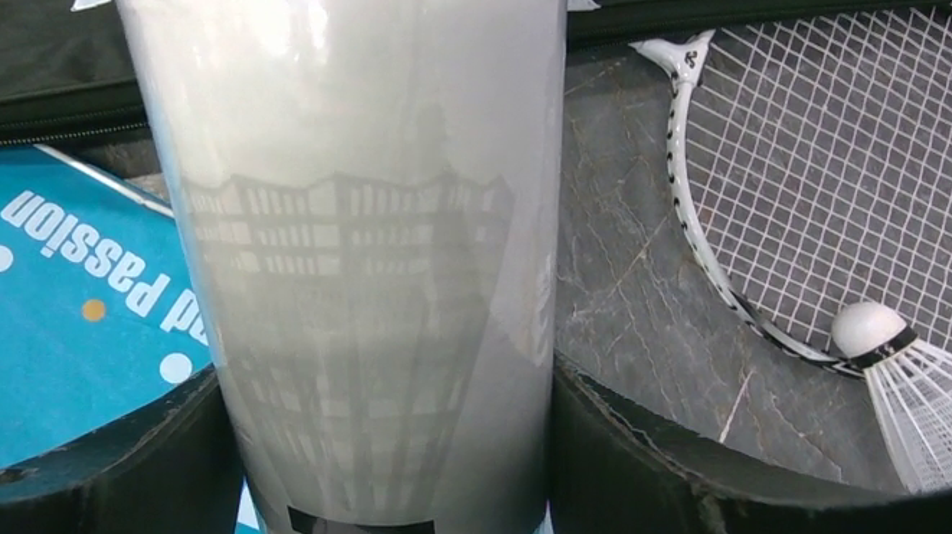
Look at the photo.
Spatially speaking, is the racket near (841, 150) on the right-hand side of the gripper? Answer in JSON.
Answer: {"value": true}
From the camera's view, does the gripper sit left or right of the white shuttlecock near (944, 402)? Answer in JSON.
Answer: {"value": "left"}
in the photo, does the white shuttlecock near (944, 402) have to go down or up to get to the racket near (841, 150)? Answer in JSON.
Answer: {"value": "up"}
